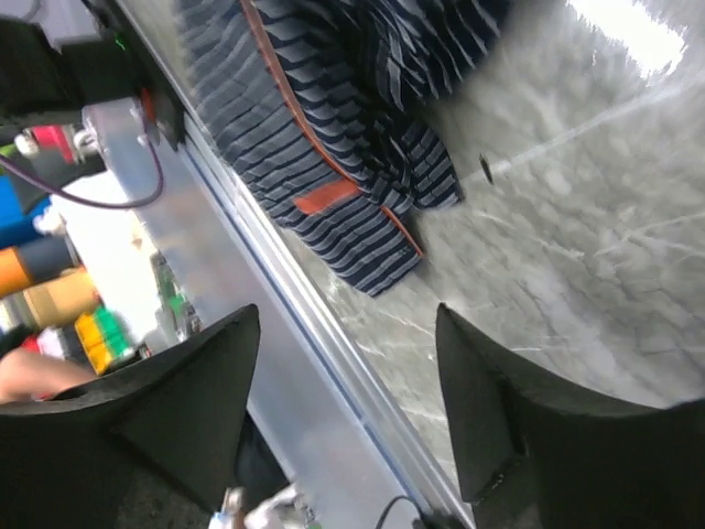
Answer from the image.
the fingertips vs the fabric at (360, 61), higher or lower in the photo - Lower.
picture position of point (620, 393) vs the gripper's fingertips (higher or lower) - Lower.
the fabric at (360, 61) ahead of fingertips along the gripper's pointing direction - 69 mm.
